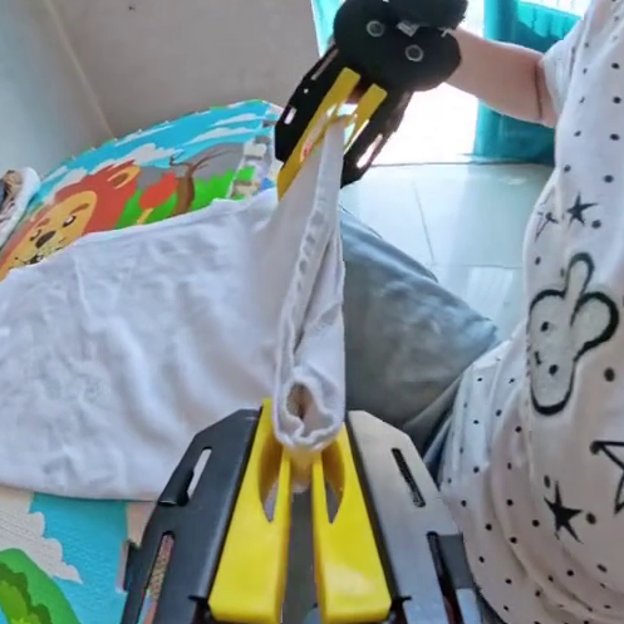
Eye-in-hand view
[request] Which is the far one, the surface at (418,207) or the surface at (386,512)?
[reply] The surface at (418,207)
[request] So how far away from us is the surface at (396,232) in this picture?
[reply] ~1372 millimeters
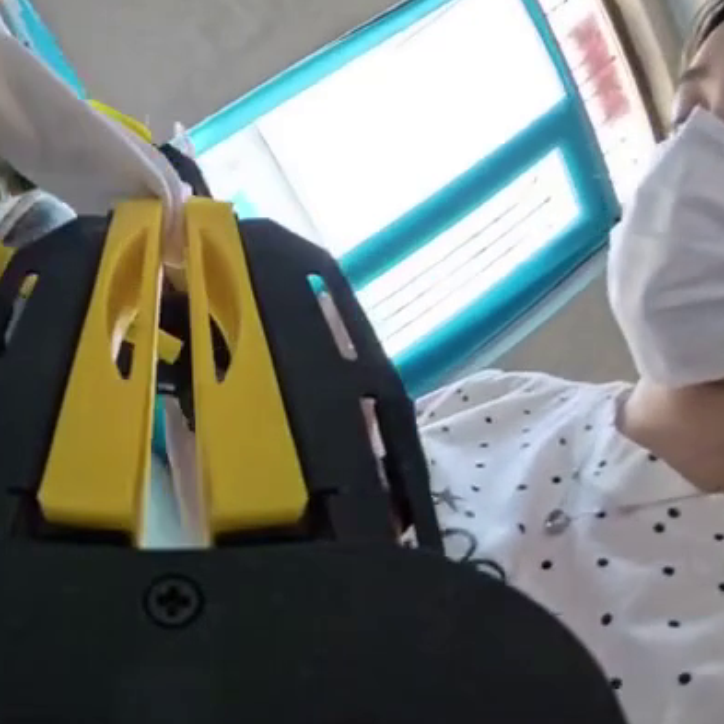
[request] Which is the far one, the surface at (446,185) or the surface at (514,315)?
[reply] The surface at (514,315)
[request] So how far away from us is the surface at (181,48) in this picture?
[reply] ~1354 millimeters
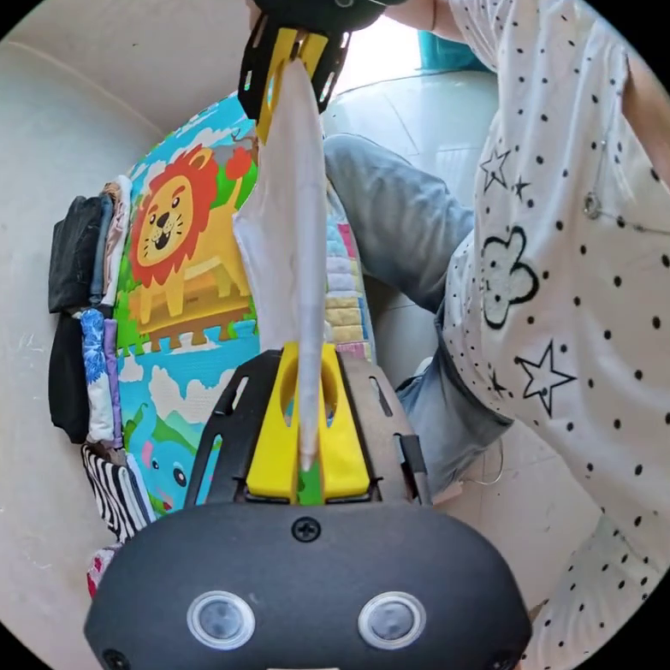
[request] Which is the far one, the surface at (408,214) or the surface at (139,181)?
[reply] The surface at (139,181)
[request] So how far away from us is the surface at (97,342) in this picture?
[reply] ~432 millimeters
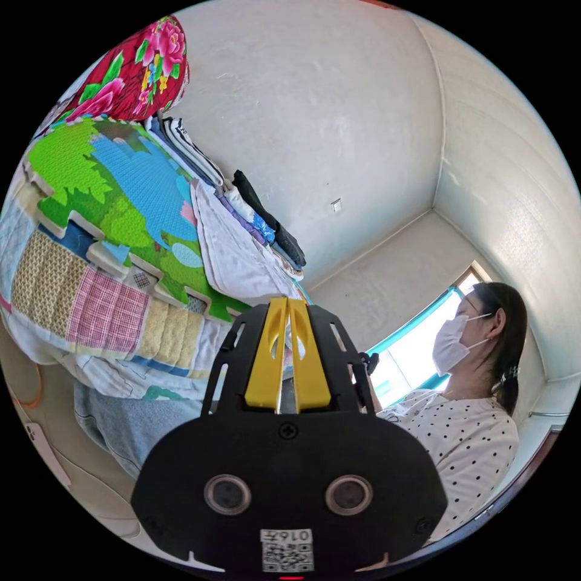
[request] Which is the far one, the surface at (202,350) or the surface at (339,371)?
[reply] The surface at (202,350)
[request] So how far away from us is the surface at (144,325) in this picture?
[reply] ~155 millimeters
